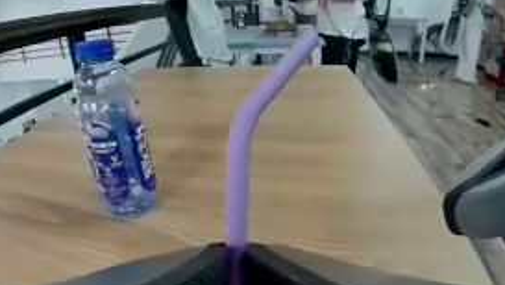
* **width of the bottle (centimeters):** 6.6
